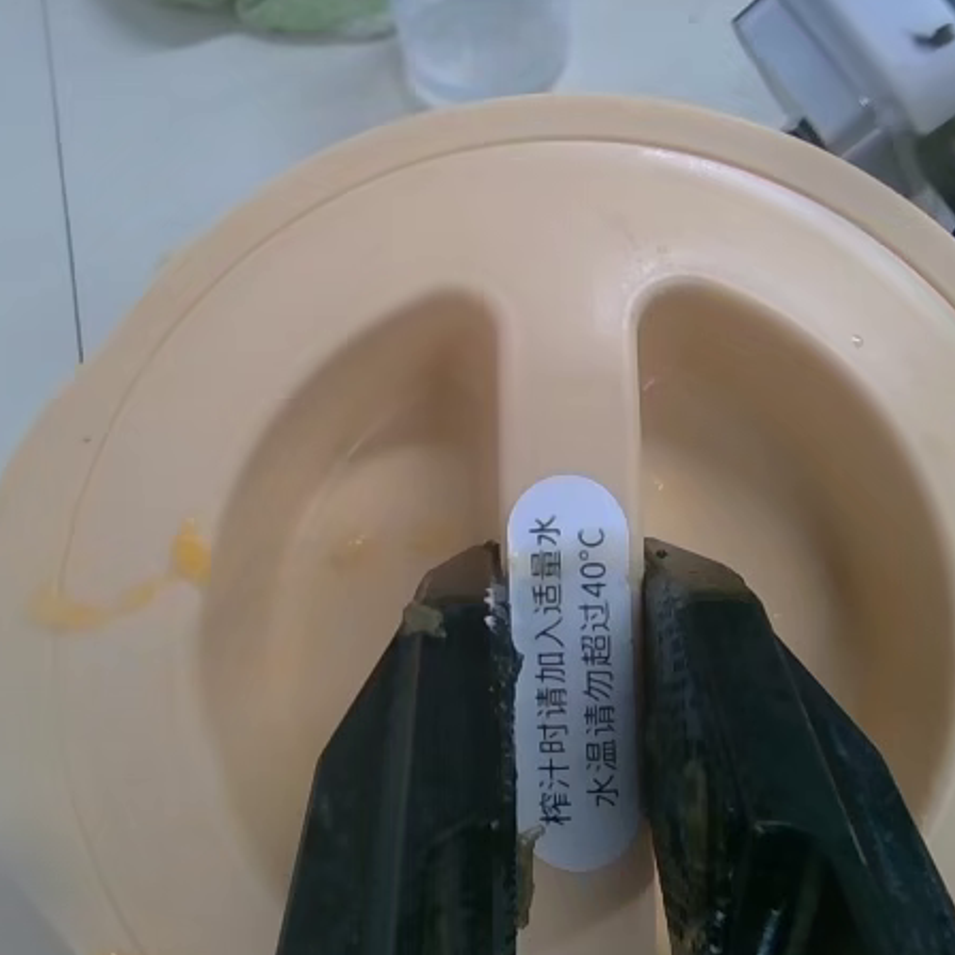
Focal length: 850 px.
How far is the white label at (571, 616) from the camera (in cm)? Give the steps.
Real size ≈ 4.1 cm
Edges: (566, 476), (581, 870)
Apparent size = √((581 − 566)² + (870 − 476)²) = 394 px
Distance from the camera = focal length × real size ÷ apparent size = 850 × 4.1 ÷ 394 = 8.8 cm
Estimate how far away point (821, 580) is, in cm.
11.5
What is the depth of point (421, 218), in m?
0.108
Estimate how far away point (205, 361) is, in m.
0.105
